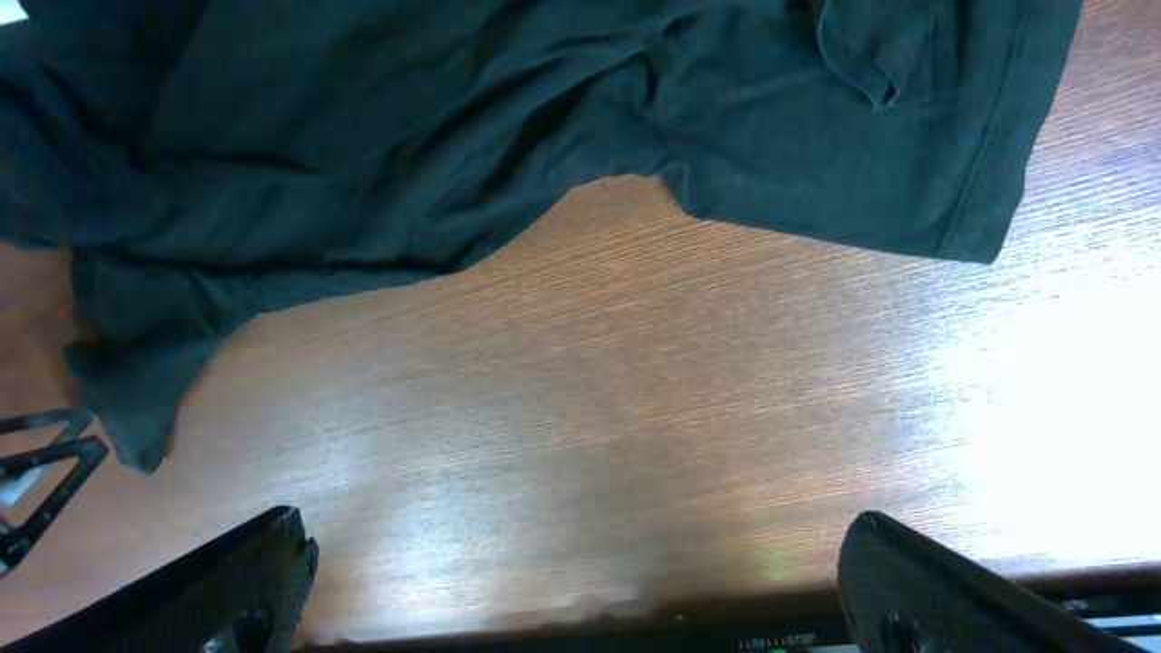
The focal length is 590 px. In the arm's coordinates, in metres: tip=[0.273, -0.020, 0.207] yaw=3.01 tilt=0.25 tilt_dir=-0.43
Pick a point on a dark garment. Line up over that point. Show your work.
Dark garment: at (280, 153)
Spot straight below the gripper: (683, 246)
Offset right in the image ≈ -0.221 m
Offset up in the image ≈ 0.042 m
Image right, in the arm's axes = (cos(yaw), sin(yaw)) = (cos(3.01), sin(3.01)) = (-0.991, 0.131)
Image up, in the arm's axes = (-sin(yaw), cos(yaw)) = (-0.131, -0.991)
Move = offset right · image right + offset up · image up = -0.221 · (-0.991, 0.131) + 0.042 · (-0.131, -0.991) = (0.214, -0.071) m
Goal = tip + move = (0.273, -0.020) + (0.214, -0.071) = (0.487, -0.091) m
Distance to move = √(0.214² + (-0.071)²) = 0.225 m
Lined up before the move (within 0.02 m)? 0.225 ≥ 0.02, so no
